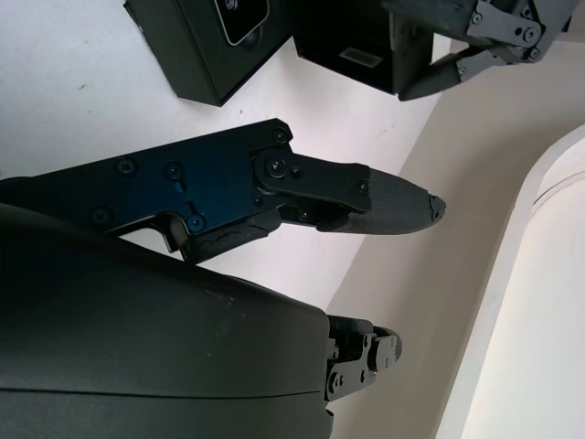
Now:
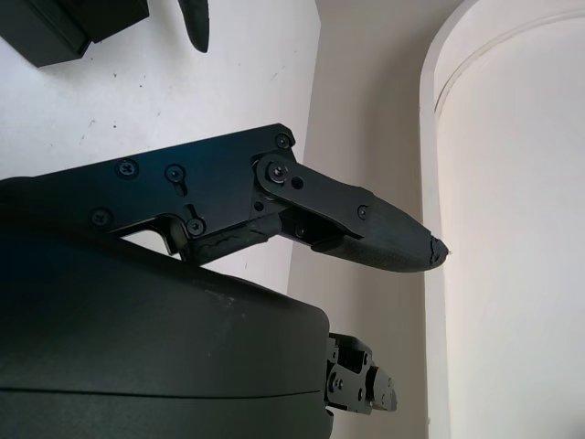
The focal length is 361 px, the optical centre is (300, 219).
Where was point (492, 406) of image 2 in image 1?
out of view
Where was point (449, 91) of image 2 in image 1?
[551, 198]
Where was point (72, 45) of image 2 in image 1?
[218, 93]
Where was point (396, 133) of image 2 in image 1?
[478, 219]
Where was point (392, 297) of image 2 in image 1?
[414, 387]
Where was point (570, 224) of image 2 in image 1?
out of view
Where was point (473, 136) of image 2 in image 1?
[561, 254]
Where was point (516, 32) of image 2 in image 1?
out of view
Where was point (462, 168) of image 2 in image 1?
[538, 283]
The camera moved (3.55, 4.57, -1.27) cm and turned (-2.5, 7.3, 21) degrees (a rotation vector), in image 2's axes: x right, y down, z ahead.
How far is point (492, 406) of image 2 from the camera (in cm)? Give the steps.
Same point in image 1: out of view, so can't triangulate
Depth by eye ~ 62.7 cm
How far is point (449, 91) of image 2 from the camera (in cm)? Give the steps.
Same point in image 1: (551, 198)
Lens distortion: small
With the camera's turn undone = (551, 198) rotated by (2.5, -7.3, -21) degrees = (466, 109)
Shift in y = 109 - 91 = 18 px
Pixels from centre = 109 - 219 = -110 px
Depth = (focal length * move down - pixels from centre * move ahead) / shift = (361 * 4.57 - (-110) * (-1.27)) / 18 = (1649.77 - 139.7) / 18 = 1510.07 / 18 = 83.9 cm
